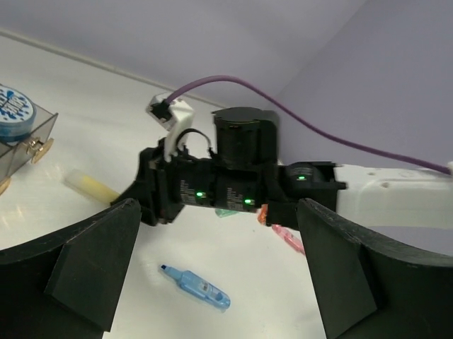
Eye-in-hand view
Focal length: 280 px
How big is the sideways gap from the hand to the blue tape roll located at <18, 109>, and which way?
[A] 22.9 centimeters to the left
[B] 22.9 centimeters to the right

[A]

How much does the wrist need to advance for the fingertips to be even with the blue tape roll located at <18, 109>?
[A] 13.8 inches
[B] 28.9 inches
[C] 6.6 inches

[C]

